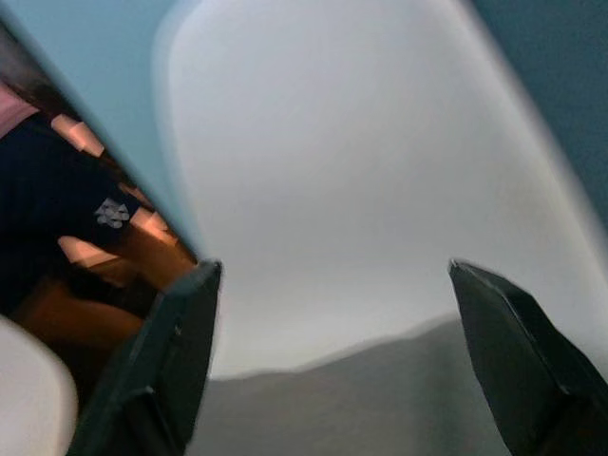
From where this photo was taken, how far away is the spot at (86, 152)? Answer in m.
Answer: 0.876 m
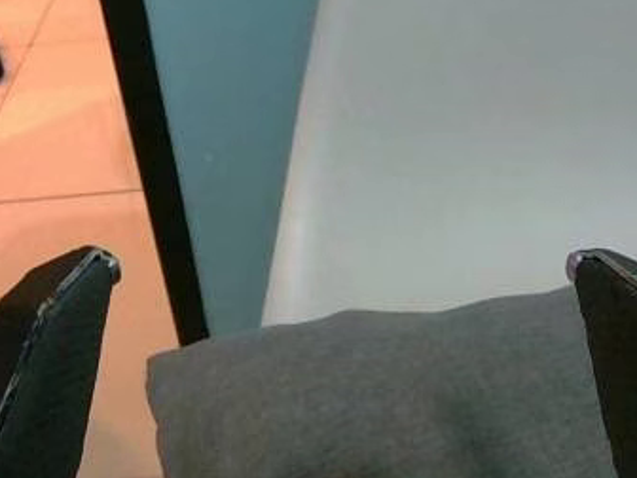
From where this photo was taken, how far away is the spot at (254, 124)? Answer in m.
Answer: 0.500 m
